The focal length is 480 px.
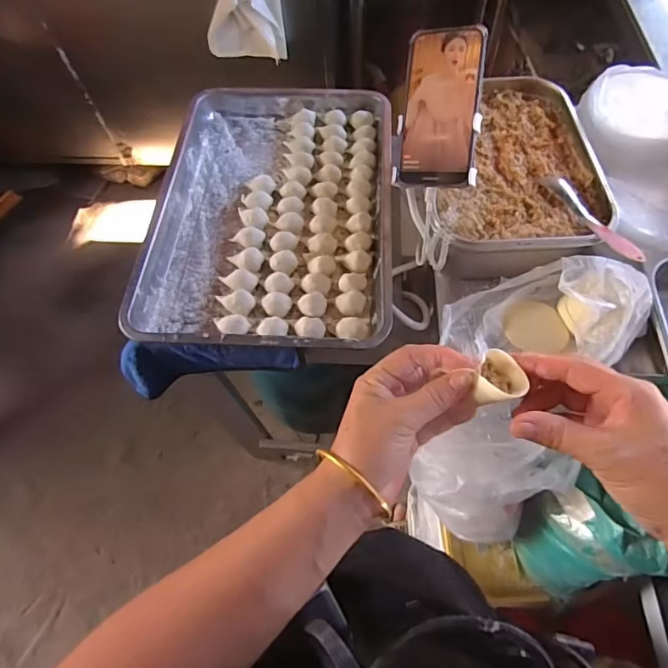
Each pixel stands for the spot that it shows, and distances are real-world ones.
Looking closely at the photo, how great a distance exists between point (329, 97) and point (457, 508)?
706 mm

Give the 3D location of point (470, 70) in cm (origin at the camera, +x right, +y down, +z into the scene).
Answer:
(13.7, -26.6, 46.0)

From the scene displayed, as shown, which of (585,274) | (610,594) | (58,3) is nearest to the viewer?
(585,274)

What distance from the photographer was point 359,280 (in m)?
0.655

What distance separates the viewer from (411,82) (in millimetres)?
483

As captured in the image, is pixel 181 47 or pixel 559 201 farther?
pixel 181 47

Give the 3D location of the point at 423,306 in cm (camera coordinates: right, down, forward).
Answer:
(12.3, -4.1, 65.4)

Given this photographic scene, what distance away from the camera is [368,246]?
682mm

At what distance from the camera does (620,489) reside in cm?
28.6

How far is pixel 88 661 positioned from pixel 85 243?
1703 millimetres

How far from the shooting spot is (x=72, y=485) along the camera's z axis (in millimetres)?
1312

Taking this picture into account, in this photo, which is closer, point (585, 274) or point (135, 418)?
point (585, 274)

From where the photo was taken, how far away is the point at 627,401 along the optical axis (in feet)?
0.943

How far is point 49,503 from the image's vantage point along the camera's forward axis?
128.9 centimetres

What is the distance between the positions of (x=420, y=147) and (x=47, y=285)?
4.958 feet

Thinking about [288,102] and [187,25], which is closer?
[288,102]

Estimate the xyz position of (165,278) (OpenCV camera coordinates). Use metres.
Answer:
(-0.238, -0.082, 0.681)

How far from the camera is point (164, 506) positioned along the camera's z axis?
1246mm

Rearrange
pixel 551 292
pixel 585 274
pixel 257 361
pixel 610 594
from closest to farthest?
pixel 585 274 < pixel 551 292 < pixel 257 361 < pixel 610 594

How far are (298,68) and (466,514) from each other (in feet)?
3.980

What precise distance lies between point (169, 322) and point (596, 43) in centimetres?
136.8

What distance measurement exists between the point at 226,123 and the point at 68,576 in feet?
3.606

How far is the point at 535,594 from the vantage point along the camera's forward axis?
84.6 cm
